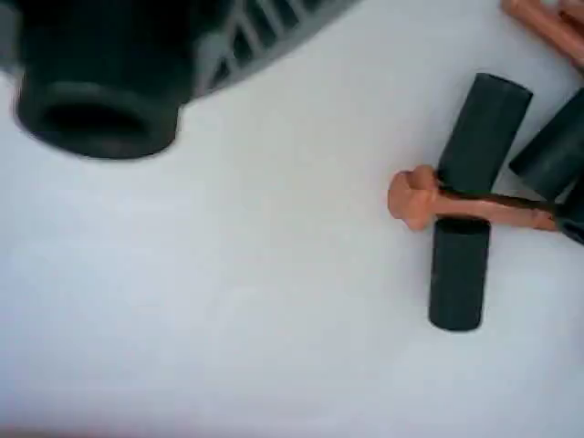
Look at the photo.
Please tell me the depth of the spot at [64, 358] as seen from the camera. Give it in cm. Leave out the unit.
23.6
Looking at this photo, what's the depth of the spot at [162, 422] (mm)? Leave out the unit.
228
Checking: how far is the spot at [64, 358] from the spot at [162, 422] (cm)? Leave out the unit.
6.7
